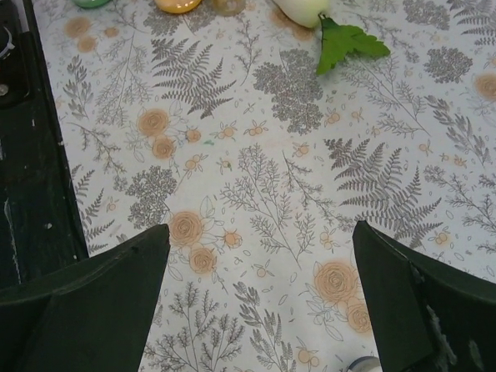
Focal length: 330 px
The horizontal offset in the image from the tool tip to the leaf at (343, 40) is 3.8 in right.
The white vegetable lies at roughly 16.3 in from the camera.
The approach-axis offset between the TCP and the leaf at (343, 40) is 12.5 in.
